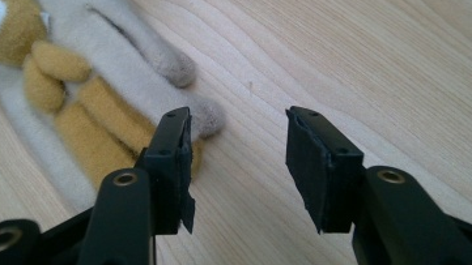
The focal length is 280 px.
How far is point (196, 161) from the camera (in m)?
0.149
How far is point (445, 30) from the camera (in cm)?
18.1
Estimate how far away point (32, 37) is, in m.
0.152
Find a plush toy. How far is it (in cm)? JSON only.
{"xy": [85, 84], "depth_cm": 15.2}
